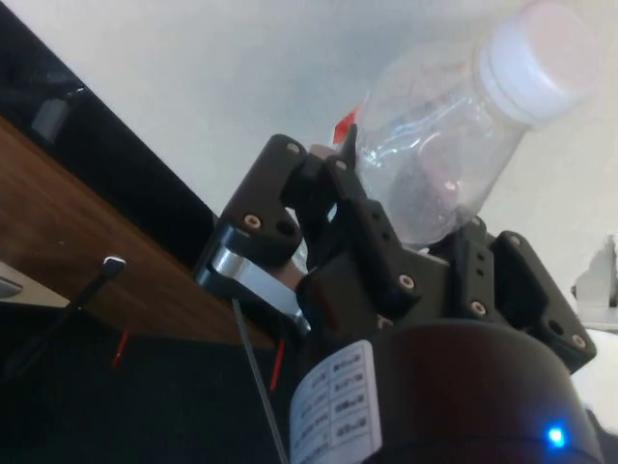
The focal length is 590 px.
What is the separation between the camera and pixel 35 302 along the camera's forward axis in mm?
1368

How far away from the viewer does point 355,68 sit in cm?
38.5

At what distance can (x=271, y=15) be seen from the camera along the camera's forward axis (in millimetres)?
361

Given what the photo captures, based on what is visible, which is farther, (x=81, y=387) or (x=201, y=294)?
(x=81, y=387)

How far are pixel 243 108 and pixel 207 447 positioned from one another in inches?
34.94

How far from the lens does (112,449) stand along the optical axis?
1.221m

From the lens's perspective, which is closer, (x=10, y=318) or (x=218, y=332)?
(x=218, y=332)

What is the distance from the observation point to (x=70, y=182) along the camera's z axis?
2.356 ft

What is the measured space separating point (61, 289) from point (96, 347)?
0.245 meters

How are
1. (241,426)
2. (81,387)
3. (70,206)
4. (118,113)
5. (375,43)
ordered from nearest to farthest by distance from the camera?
(375,43) → (118,113) → (70,206) → (241,426) → (81,387)

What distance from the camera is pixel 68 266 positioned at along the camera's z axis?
1011 millimetres

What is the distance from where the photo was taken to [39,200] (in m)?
0.786

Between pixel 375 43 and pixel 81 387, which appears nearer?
pixel 375 43

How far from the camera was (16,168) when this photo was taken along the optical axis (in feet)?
2.338

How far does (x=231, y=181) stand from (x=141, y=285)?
1.741ft

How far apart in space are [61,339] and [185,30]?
1.167 meters

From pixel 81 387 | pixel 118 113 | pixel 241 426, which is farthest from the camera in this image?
pixel 81 387

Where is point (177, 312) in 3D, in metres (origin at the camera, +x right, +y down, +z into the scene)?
(-0.254, 0.134, 1.118)

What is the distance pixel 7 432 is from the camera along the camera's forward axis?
1.309m

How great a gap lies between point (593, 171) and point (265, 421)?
0.873 m

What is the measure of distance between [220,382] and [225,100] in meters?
0.876

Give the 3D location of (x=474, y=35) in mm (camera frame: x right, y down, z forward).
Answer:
(94, -120, 342)

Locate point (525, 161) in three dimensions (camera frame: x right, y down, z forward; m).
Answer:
(0.159, -0.059, 0.437)
